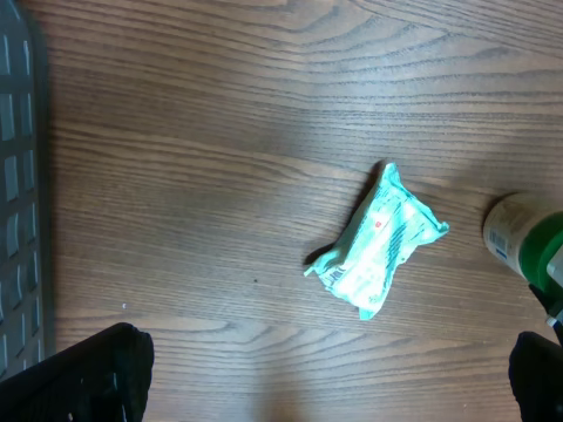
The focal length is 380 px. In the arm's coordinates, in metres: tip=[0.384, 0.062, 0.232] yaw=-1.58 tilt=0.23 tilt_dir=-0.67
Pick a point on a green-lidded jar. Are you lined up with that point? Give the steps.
Green-lidded jar: at (530, 222)
Spot straight below the gripper: (288, 176)
Gap right in the image ~ 0.190 m
Gap up in the image ~ -0.029 m
Image right, in the arm's axes = (cos(yaw), sin(yaw)) = (cos(-1.58), sin(-1.58)) = (-0.009, -1.000)
Image up, in the arm's axes = (-sin(yaw), cos(yaw)) = (1.000, -0.009)
Move = gap right * image right + gap up * image up = 0.190 * (-0.009, -1.000) + (-0.029) * (1.000, -0.009) = (-0.031, -0.190) m
Target = tip + move = (0.384, 0.062) + (-0.031, -0.190) = (0.353, -0.128) m
Distance to move = sqrt((-0.031)**2 + (-0.190)**2) = 0.193 m
Lined up (within 0.02 m)? 0.193 >= 0.02, so no
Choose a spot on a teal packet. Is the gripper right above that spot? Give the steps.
Teal packet: at (394, 224)
Spot straight below the gripper: (288, 176)
Gap right in the image ~ 0.085 m
Gap up in the image ~ -0.035 m
Image right, in the arm's axes = (cos(yaw), sin(yaw)) = (cos(-1.58), sin(-1.58)) = (-0.009, -1.000)
Image up, in the arm's axes = (-sin(yaw), cos(yaw)) = (1.000, -0.009)
Move = gap right * image right + gap up * image up = 0.085 * (-0.009, -1.000) + (-0.035) * (1.000, -0.009) = (-0.036, -0.085) m
Target = tip + move = (0.384, 0.062) + (-0.036, -0.085) = (0.348, -0.023) m
Distance to move = sqrt((-0.036)**2 + (-0.085)**2) = 0.092 m
Lined up (within 0.02 m)? 0.092 >= 0.02, so no
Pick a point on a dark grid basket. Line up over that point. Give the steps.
Dark grid basket: at (4, 339)
Spot straight below the gripper: (288, 176)
Gap right in the image ~ -0.182 m
Gap up in the image ~ -0.085 m
Image right, in the arm's axes = (cos(yaw), sin(yaw)) = (cos(-1.58), sin(-1.58)) = (-0.009, -1.000)
Image up, in the arm's axes = (-sin(yaw), cos(yaw)) = (1.000, -0.009)
Move = gap right * image right + gap up * image up = -0.182 * (-0.009, -1.000) + (-0.085) * (1.000, -0.009) = (-0.083, 0.183) m
Target = tip + move = (0.384, 0.062) + (-0.083, 0.183) = (0.301, 0.245) m
Distance to move = sqrt((-0.083)**2 + 0.183**2) = 0.201 m
Already lined up (within 0.02 m)? 0.201 >= 0.02, so no
